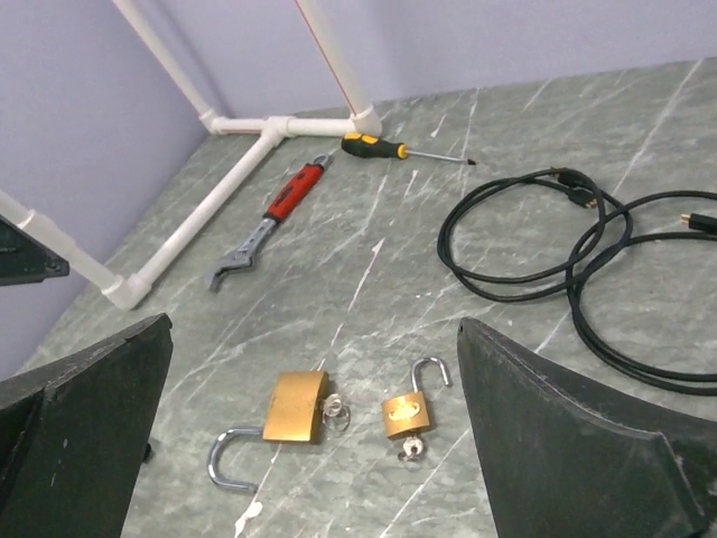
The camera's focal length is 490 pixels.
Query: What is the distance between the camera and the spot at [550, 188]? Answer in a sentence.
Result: The photo places the spot at [550, 188] at a depth of 500mm.
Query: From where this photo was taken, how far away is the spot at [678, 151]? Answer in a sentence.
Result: The distance between the lens and the spot at [678, 151] is 468mm.
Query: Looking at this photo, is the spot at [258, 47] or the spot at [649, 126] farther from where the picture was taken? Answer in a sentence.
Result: Ranking the spot at [258, 47] and the spot at [649, 126] by depth, the farther comes out as the spot at [258, 47].
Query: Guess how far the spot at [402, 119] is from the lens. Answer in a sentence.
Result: The distance between the camera and the spot at [402, 119] comes out to 692mm.
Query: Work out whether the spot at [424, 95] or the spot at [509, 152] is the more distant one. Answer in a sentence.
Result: From the camera's viewpoint, the farther of the spot at [424, 95] and the spot at [509, 152] is the spot at [424, 95].
